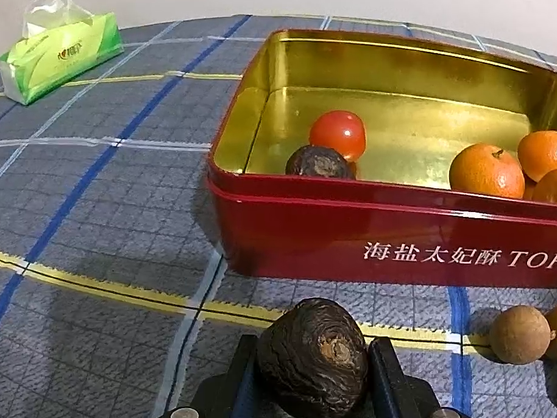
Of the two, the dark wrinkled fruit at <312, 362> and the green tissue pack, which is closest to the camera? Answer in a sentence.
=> I'd say the dark wrinkled fruit.
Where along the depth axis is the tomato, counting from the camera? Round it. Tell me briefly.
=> About 19 centimeters.
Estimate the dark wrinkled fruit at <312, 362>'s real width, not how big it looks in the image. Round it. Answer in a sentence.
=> It's about 3 centimeters across.
